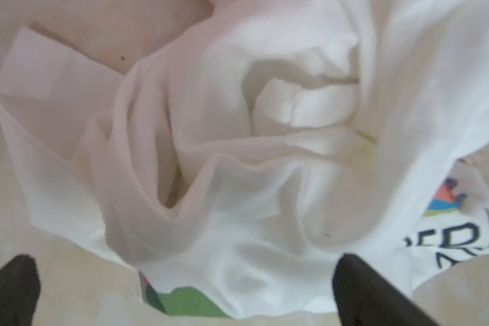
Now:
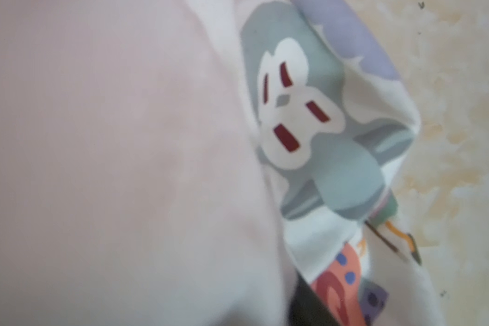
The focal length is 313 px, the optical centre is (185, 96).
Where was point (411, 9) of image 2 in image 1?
hidden
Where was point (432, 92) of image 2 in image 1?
hidden
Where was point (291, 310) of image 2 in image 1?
on the gripper
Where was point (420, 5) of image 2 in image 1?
hidden
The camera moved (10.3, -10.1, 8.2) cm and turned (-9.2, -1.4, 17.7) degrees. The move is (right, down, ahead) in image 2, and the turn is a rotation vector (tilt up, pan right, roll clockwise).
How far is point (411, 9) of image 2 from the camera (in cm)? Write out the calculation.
Match in image 1: hidden, so can't triangulate
Depth by eye ≈ 18.7 cm
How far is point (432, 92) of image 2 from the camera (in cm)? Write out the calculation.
Match in image 1: hidden, so can't triangulate
Depth by eye ≈ 18.2 cm
